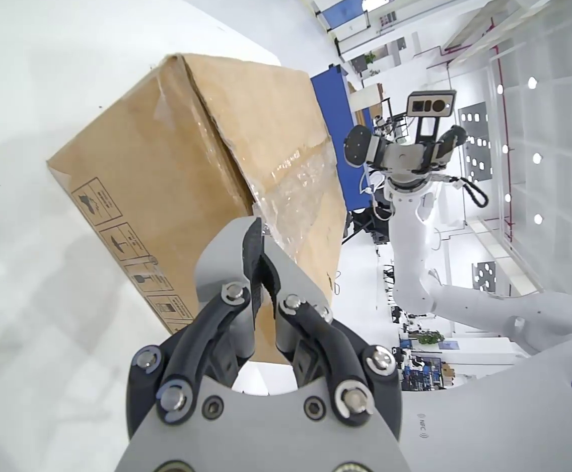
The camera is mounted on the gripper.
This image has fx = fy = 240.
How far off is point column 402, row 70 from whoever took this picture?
Approx. 6821 mm
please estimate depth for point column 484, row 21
Approx. 5412 mm
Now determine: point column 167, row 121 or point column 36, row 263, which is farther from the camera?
Point column 36, row 263
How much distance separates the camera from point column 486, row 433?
Approx. 329 mm
